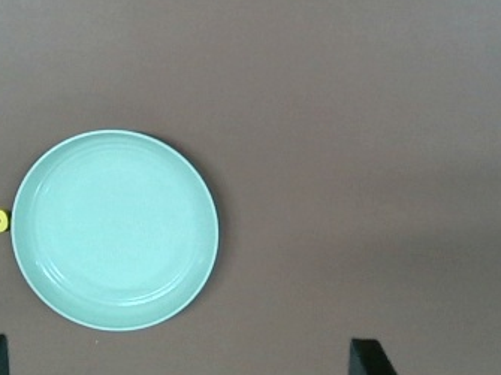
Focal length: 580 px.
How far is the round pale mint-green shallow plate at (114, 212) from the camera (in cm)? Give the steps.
True size ≈ 19.6 cm
Opposite edges: (12, 230), (217, 230)
Size in pixels = 217 - 12 = 205 px
Depth = focal length × true size / size in pixels = 580 × 19.6 / 205 = 55.5 cm
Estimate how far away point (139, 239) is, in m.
0.572
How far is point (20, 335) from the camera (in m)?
0.595
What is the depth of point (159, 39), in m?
0.548
